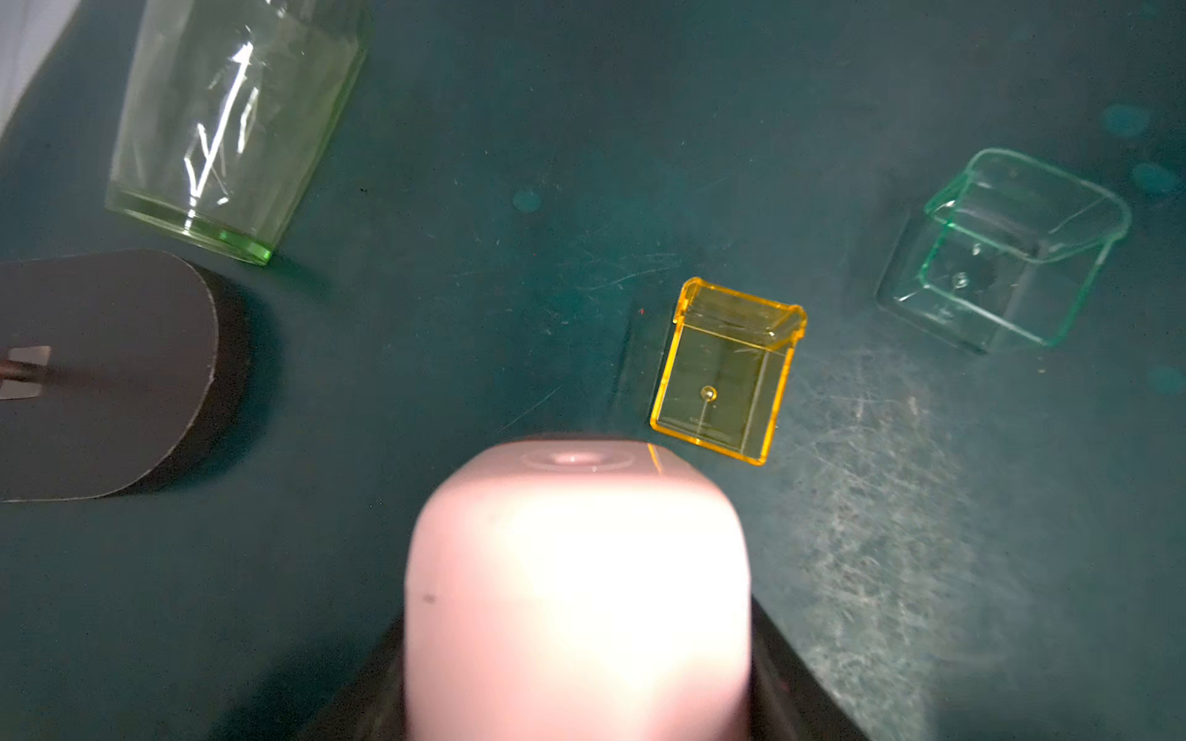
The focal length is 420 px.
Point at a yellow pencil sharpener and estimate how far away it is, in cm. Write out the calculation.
Location: (739, 333)
Opposite edges: (668, 353), (784, 387)
Size in pixels = √((784 − 668)² + (387 − 353)²) = 121 px
Physical size ≈ 5.3 cm
Depth = focal length × physical size ÷ size in pixels = 420 × 5.3 ÷ 121 = 18.4 cm
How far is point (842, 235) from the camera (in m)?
0.196
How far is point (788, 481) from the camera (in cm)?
17.7
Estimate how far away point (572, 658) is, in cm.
6.4
